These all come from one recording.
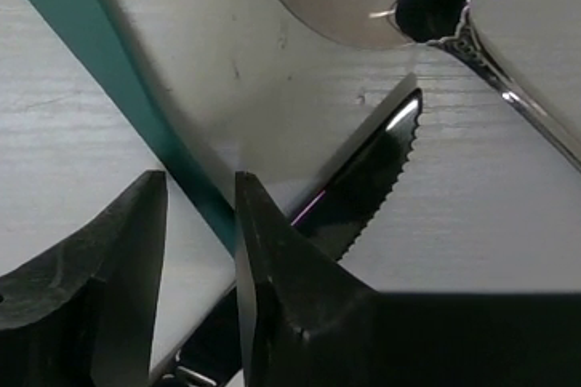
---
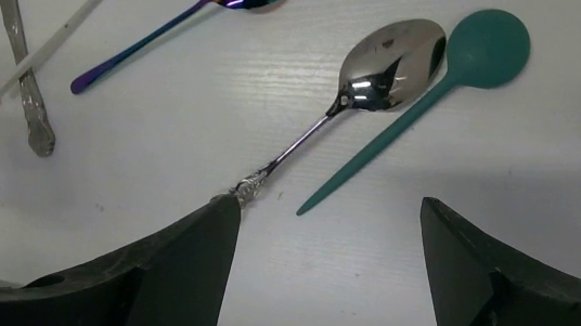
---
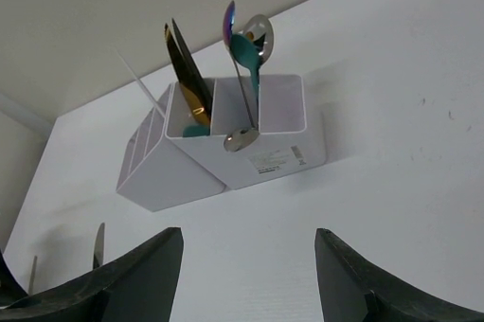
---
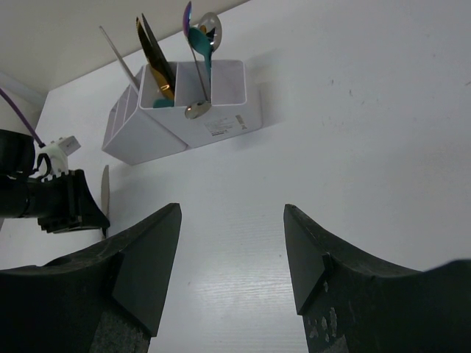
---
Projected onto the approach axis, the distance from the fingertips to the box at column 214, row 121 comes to 275 millimeters.
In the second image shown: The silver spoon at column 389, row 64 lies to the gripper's right.
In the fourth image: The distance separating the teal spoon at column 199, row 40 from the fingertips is 368 millimeters.
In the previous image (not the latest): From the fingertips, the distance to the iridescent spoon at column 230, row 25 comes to 349 millimeters.
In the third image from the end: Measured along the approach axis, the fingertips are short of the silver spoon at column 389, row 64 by 117 millimeters.
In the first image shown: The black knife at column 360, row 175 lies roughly 39 millimeters from the fingertips.
